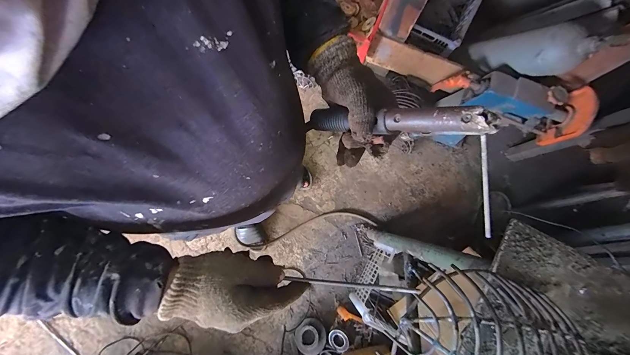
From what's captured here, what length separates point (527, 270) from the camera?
0.379 metres

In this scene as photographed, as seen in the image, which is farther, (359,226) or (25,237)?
(359,226)

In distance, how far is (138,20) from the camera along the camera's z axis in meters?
0.149

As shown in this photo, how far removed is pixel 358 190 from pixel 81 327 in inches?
52.40

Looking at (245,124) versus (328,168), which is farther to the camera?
(328,168)

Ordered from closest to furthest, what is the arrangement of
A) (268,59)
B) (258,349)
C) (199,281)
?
(268,59) < (199,281) < (258,349)

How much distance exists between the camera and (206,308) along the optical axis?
272mm

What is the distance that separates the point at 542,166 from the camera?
119.4 centimetres

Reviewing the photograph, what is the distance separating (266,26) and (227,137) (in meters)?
0.095

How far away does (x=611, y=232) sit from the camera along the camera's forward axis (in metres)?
1.027

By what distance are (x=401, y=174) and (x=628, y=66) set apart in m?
0.867

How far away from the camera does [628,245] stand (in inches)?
37.06

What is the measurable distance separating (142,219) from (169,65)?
17.7 cm

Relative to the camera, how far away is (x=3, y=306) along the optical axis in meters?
0.238

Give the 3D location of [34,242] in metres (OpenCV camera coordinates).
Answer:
(-0.262, 0.061, 0.252)

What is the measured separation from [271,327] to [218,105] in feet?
3.948

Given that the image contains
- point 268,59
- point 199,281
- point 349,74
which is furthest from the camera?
point 349,74

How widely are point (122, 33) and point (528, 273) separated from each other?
0.514m

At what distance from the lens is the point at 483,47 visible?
1.088 m

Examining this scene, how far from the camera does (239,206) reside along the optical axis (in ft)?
0.991

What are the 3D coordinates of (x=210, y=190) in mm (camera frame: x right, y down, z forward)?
(-101, 13, 261)

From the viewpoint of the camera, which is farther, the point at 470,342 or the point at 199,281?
the point at 470,342

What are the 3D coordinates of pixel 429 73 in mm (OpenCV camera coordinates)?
(499, -454, 1176)
